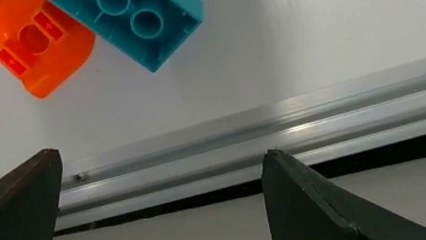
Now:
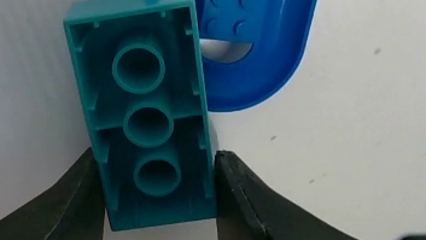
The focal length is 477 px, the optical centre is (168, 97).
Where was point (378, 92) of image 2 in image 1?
out of view
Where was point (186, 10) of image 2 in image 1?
moved
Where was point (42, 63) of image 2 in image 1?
out of view
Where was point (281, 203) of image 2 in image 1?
on the gripper
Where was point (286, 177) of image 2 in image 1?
out of view
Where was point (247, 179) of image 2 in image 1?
on the gripper
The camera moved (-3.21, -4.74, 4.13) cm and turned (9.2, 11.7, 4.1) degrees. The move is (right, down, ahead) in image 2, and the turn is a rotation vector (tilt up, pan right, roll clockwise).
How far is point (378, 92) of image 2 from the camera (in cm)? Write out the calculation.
In image 1: out of view, so can't triangulate
Depth: about 16.3 cm
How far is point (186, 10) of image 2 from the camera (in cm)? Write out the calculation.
In image 1: it moved, so can't triangulate
Depth: about 11.1 cm
